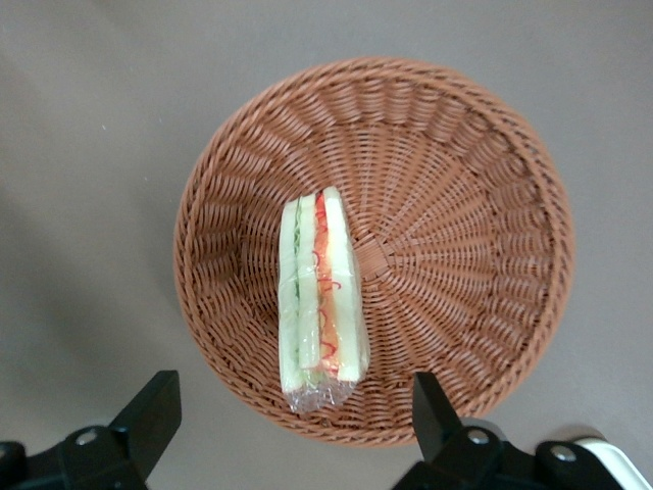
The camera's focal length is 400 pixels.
**Between the spot at [228, 395] and the sandwich at [321, 297], which is at greater depth?**
spot at [228, 395]

**Estimate the distance between the camera and the spot at [377, 19]. [meters] Number only.**
0.311

**Order the spot at [414, 369] and the spot at [319, 343] by distance to the camera: which is closest?**
spot at [319, 343]

**Farther one, the spot at [10, 182] or the spot at [304, 355]?**
spot at [10, 182]

**How far away does the spot at [391, 135] sit from the point where this was shot (meters)? Number only.**
0.317

